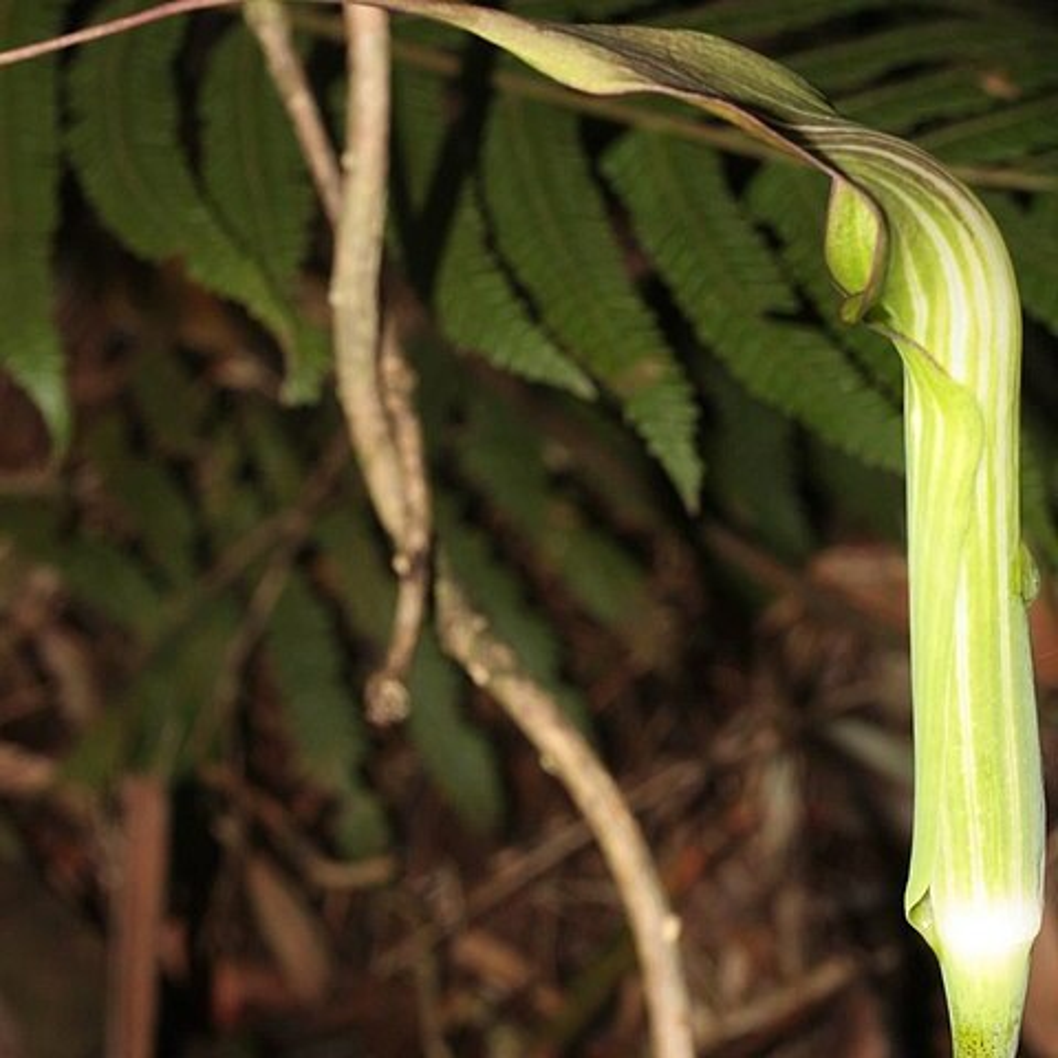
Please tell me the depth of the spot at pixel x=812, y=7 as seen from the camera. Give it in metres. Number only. 0.491
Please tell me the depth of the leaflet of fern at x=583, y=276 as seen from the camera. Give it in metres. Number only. 0.465
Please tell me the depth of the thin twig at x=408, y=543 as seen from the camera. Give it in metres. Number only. 0.427
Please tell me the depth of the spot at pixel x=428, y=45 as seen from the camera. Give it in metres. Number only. 0.497
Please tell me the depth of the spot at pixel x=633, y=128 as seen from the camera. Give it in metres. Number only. 0.484
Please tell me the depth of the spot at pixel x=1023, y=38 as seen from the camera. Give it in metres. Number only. 0.491
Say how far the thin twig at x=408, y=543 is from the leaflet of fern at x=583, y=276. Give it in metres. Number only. 0.066
